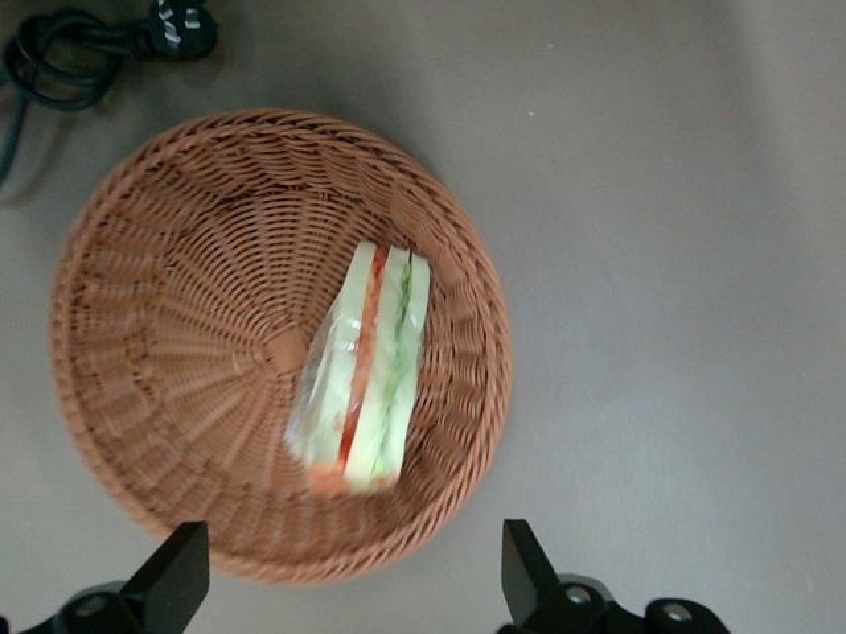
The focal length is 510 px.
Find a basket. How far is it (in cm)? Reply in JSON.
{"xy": [157, 318], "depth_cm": 33.7}
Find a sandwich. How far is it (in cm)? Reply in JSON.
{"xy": [361, 371], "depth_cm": 28.4}
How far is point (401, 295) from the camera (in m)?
0.300
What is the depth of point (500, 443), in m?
0.352
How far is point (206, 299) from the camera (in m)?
0.332
